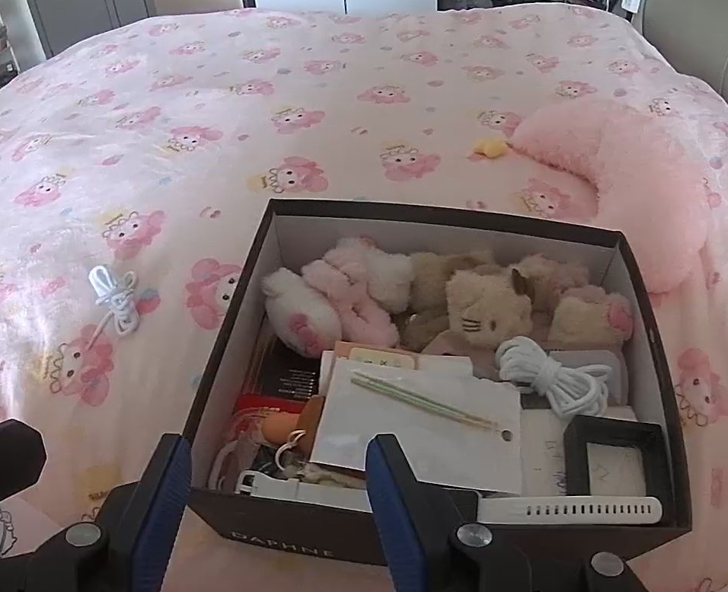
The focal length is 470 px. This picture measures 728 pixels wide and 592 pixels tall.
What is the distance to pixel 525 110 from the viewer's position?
2.303 feet

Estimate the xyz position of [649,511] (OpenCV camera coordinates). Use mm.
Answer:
(167, 114, 208)

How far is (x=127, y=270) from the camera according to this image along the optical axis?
18.06 inches

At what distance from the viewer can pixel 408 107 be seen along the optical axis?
0.71 metres

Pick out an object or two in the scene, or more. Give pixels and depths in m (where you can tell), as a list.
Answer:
- white cable coil [549,376]
- dark shoebox [229,335]: 0.289 m
- pink crescent pillow [633,176]: 0.441 m

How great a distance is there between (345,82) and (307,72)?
0.304 feet

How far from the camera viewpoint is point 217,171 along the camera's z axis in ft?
1.91

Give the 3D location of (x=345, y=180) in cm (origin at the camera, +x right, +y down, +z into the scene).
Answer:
(-2.0, -14.1, 56.4)

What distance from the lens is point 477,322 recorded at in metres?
0.32

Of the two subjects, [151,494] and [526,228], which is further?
[526,228]

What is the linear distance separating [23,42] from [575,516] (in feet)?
10.55

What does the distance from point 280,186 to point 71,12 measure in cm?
270.8

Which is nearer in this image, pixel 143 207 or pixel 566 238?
pixel 566 238

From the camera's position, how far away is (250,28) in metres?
1.01

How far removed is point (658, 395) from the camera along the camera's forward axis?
0.27 m

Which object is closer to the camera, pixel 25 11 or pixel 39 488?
pixel 39 488

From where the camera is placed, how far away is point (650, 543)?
0.702 feet

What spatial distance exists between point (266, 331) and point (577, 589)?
1.043ft
